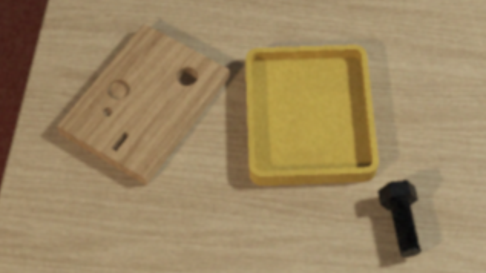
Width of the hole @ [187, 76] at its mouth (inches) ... 0.7
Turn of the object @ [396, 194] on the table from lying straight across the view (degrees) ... 83
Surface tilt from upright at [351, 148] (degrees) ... 90
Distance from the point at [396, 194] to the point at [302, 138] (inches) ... 3.5
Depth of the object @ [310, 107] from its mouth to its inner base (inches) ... 0.5
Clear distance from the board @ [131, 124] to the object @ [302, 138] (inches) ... 0.5
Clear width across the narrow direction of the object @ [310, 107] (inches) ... 3.5
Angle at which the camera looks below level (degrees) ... 62
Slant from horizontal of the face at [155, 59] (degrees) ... 0
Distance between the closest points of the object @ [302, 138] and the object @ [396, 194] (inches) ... 0.5
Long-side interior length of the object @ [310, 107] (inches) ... 4.2
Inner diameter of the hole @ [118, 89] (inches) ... 0.7
